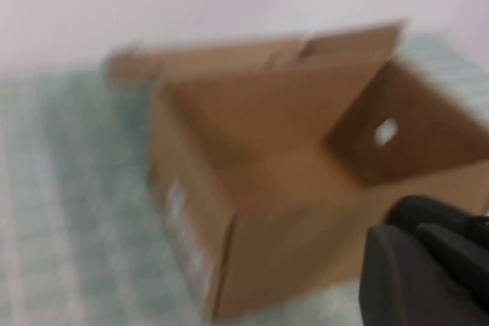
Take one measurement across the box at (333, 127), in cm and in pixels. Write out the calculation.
Real span ≈ 33.3 cm
Opposite edges: (158, 195), (435, 89)
Apparent span = sqrt((435 - 158)^2 + (195 - 89)^2) = 297 px
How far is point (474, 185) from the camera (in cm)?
51.2
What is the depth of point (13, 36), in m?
0.75
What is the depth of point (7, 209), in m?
0.56
